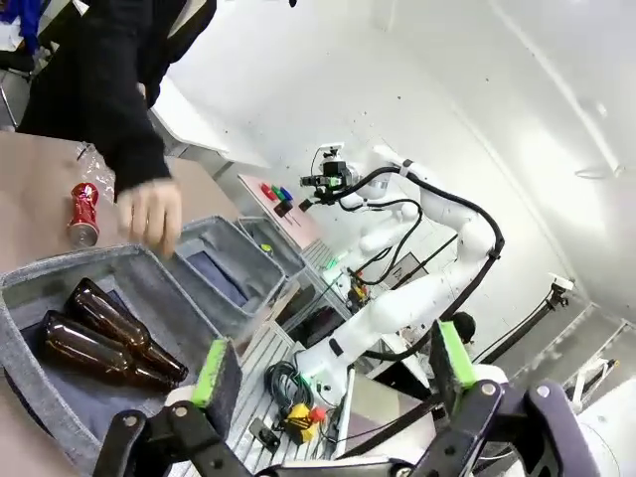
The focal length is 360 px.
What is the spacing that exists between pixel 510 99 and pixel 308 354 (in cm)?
242.4

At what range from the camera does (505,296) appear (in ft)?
11.014

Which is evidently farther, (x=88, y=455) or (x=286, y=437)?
(x=286, y=437)

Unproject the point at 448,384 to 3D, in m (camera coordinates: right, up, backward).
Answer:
(0.046, -0.050, -0.116)

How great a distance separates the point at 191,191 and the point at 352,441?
2.853 ft

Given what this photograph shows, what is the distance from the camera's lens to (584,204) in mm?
2264

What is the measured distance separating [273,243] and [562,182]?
8.113 feet

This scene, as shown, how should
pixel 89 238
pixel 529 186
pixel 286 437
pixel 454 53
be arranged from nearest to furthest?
pixel 89 238 → pixel 286 437 → pixel 454 53 → pixel 529 186

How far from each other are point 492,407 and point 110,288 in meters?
0.539

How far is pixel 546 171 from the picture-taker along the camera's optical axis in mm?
2536

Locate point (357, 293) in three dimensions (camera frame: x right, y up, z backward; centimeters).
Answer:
(24.8, -32.0, -230.6)

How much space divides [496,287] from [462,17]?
2558 millimetres

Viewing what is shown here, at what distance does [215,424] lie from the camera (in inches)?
4.14

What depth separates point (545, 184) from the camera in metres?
2.675

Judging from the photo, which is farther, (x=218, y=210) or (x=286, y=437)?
(x=218, y=210)

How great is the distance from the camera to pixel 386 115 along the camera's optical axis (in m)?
3.327

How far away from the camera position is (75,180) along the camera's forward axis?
22.41 inches

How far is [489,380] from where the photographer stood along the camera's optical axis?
3.91 inches

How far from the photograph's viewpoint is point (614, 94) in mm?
1320

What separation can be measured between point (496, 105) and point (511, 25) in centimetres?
93.0

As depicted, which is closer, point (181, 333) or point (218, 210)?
point (181, 333)

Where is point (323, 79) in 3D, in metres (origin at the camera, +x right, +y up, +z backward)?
(0.046, 1.644, -3.364)

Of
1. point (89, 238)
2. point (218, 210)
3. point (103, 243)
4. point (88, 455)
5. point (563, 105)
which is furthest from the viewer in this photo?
point (563, 105)
